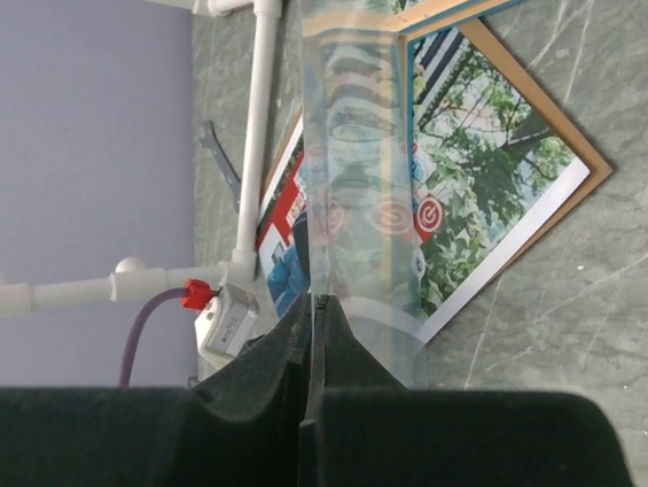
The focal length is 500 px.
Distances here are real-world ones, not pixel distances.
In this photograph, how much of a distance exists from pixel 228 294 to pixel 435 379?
0.613ft

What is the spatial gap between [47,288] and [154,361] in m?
0.374

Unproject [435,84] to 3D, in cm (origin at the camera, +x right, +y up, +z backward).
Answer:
(8.9, 12.7, -39.5)

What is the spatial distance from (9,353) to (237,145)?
0.476 m

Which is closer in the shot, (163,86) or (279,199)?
(279,199)

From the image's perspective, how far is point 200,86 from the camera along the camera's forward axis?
857 millimetres

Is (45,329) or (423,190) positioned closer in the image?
(423,190)

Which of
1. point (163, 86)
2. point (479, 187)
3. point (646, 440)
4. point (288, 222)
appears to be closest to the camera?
point (646, 440)

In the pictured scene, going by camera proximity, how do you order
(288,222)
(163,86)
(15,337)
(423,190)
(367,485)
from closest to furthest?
(367,485)
(423,190)
(288,222)
(15,337)
(163,86)

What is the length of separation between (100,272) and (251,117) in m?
0.408

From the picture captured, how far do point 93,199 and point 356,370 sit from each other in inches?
33.24

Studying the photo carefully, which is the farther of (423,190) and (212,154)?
(212,154)

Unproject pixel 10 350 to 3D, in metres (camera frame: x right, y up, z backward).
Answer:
(-0.482, -0.165, -0.773)

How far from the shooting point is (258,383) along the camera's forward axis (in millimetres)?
81

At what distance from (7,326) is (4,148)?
0.890ft

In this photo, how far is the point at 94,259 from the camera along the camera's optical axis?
2.737 ft

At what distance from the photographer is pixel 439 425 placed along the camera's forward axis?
3.2 cm

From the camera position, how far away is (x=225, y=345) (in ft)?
1.151

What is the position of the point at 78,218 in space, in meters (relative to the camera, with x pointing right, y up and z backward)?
(-0.401, 0.040, -0.820)

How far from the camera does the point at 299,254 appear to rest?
58.4cm

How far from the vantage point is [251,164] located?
642 mm

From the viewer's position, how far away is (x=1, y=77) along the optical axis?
76.1 cm

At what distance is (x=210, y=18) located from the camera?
0.815m
